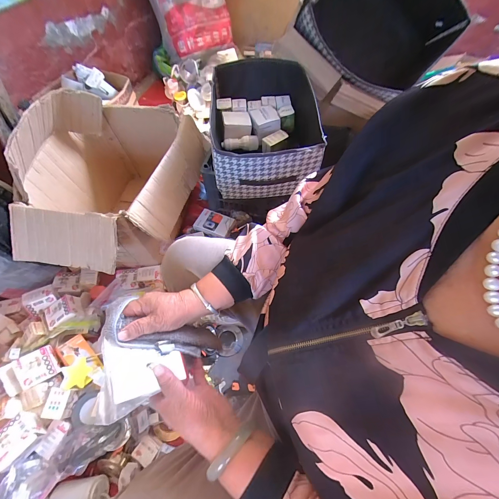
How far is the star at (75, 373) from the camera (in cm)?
67.3
